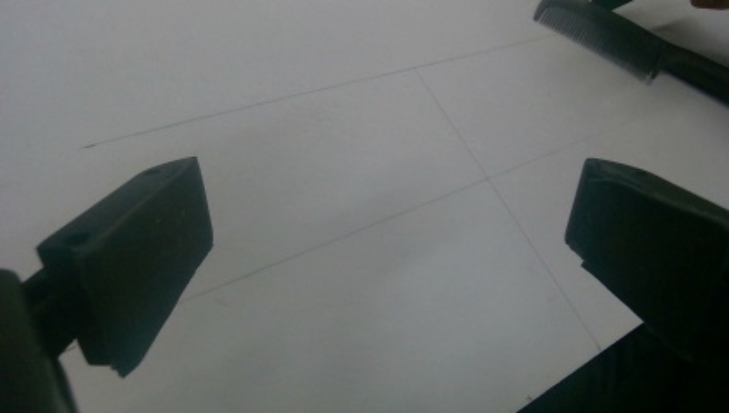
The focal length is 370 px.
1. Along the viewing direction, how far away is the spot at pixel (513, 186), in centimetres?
22.7 centimetres
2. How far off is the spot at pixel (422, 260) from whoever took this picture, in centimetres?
19.3 centimetres
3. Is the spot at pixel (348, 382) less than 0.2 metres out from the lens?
yes
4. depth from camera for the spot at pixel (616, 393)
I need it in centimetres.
18.1 centimetres
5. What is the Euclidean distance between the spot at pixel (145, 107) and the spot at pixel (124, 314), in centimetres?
17.4 centimetres
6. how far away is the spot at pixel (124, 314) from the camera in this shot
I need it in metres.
0.062 metres
